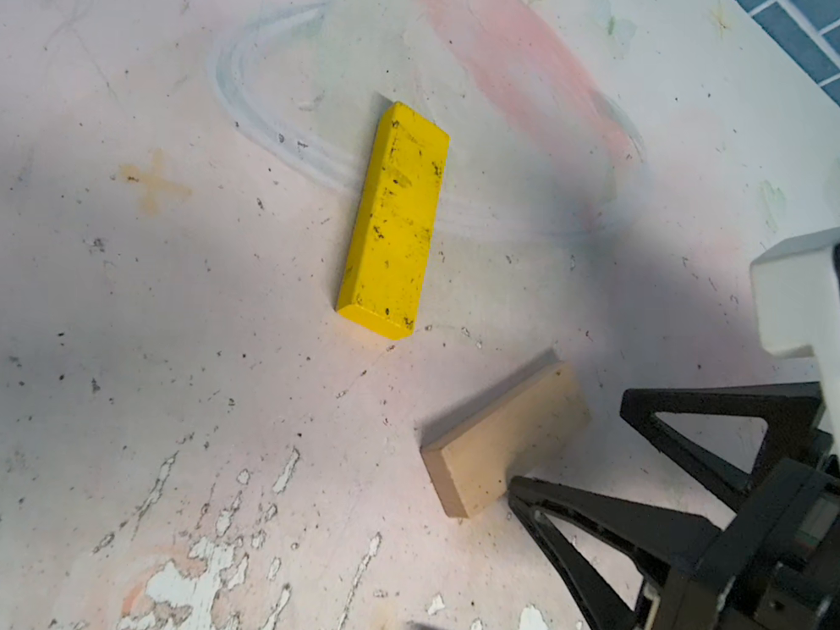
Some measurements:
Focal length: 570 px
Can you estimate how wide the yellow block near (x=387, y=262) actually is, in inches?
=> 1.3 in or so.
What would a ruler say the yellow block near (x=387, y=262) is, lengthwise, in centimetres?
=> I make the yellow block near (x=387, y=262) about 9.3 cm.
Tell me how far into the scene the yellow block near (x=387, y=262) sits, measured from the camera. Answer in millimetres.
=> Approximately 226 mm.
